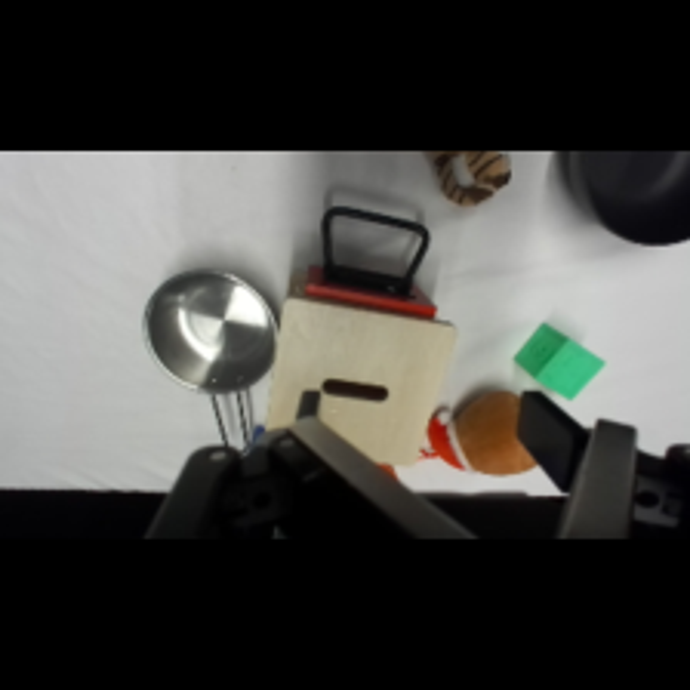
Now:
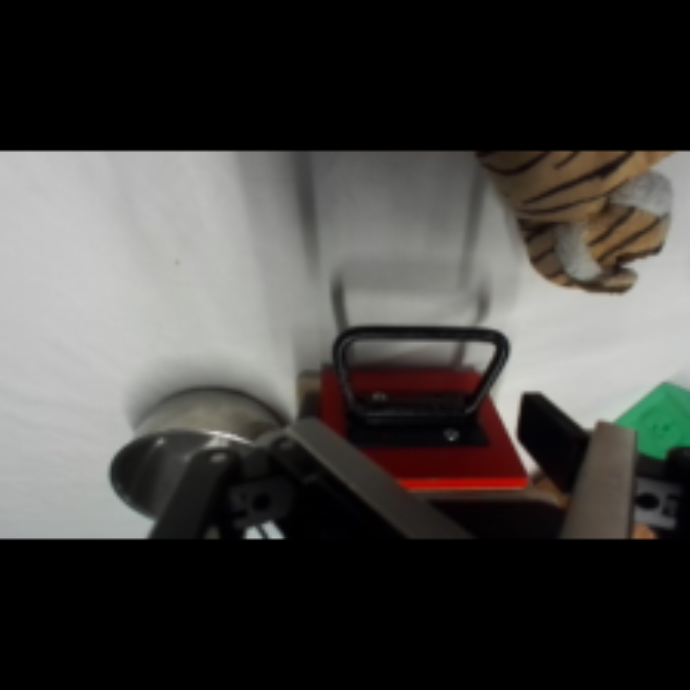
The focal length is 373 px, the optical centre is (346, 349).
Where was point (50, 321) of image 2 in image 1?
[136, 196]
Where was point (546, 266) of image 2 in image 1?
[449, 185]
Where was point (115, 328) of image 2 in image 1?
[178, 208]
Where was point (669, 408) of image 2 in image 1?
[548, 336]
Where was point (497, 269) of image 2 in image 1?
[427, 206]
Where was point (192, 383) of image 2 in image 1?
[216, 265]
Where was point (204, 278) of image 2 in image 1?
[246, 181]
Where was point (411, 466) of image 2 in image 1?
[363, 292]
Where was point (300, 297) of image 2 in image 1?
[304, 205]
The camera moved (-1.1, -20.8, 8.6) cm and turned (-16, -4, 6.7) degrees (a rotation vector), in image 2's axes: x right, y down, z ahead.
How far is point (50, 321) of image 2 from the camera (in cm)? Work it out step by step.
Match in image 1: (136, 196)
Lens distortion: small
With the camera's turn undone = (136, 196) rotated by (16, 4, -6.7) degrees = (114, 95)
Parallax in y = 95 - 321 = -226 px
Pixels from centre = 95 - 349 = -254 px
Depth = (focal length * move down - pixels from centre * move ahead) / parallax = (373 * (-20.8) - (-254) * 8.6) / (-226) = (-7758.4 - (-2184.4)) / (-226) = -5574 / (-226) = 24.7 cm
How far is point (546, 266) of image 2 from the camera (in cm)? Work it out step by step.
Match in image 1: (449, 185)
Lens distortion: small
With the camera's turn undone = (449, 185) rotated by (16, 4, -6.7) degrees = (470, 17)
Parallax in y = 17 - 266 = -249 px
Pixels from centre = 17 - 349 = -332 px
Depth = (focal length * move down - pixels from centre * move ahead) / parallax = (373 * (-20.8) - (-332) * 8.6) / (-249) = (-7758.4 - (-2855.2)) / (-249) = -4903.2 / (-249) = 19.7 cm
